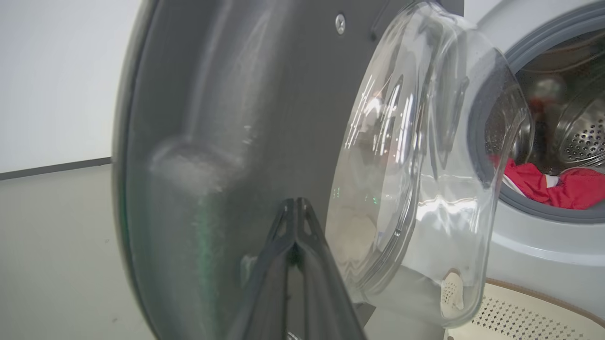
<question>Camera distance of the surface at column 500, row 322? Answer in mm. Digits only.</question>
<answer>490</answer>
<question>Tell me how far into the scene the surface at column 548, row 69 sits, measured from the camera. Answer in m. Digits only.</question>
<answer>0.536</answer>
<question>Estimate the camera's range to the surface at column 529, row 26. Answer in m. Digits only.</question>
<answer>0.305</answer>
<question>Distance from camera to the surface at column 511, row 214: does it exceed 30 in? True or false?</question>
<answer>false</answer>
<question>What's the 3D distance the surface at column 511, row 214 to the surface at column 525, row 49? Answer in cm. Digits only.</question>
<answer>28.7</answer>
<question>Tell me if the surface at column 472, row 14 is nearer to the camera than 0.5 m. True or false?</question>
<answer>true</answer>
